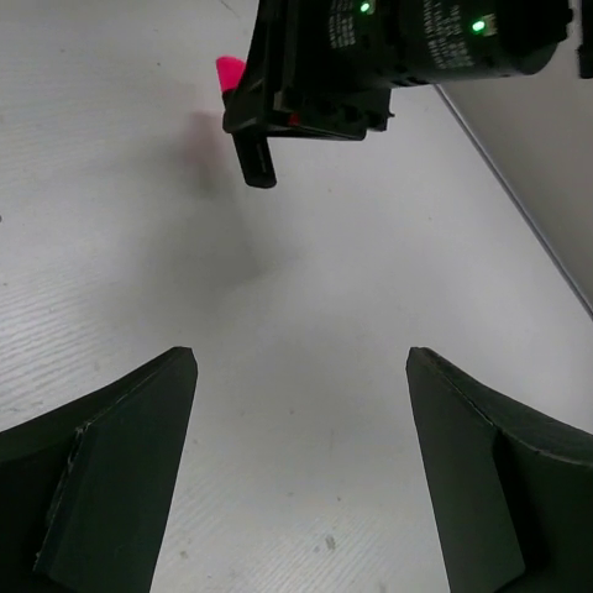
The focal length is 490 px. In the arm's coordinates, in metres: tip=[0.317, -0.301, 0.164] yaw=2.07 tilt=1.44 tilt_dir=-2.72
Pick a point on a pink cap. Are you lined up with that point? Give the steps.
Pink cap: pixel (229, 67)
Spot straight below the gripper: (160, 454)
Error right in the image ≈ -0.010 m (measured parallel to the ground, though from here the point appears right of the landing spot)
Error up in the image ≈ 0.258 m
Image right, in the arm's axes = (cos(yaw), sin(yaw)) = (cos(2.07), sin(2.07)) = (-0.479, 0.878)
Image up, in the arm's axes = (-sin(yaw), cos(yaw)) = (-0.878, -0.479)
Move = error right × image right + error up × image up = -0.010 × (-0.479, 0.878) + 0.258 × (-0.878, -0.479) = (-0.222, -0.132) m
New position = tip + move = (0.317, -0.301) + (-0.222, -0.132) = (0.095, -0.433) m
Length of the move = √((-0.222)² + (-0.132)²) = 0.258 m
Lined up (within 0.02 m)? 0.258 ≥ 0.02, so no
